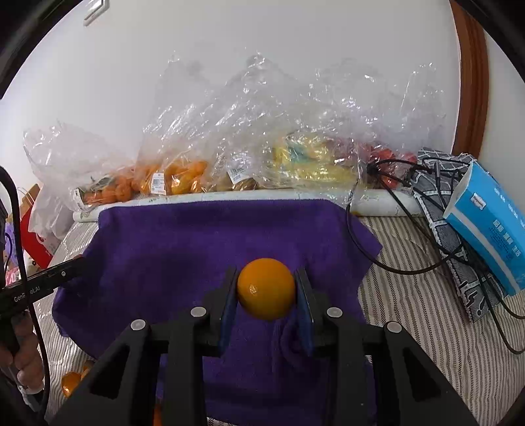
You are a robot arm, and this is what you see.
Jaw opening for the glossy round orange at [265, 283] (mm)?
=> 30 millimeters
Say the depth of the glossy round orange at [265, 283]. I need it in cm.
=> 9.7 centimeters
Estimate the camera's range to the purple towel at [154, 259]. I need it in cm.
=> 22.2 centimeters
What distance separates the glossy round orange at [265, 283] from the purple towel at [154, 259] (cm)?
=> 18.9 centimeters
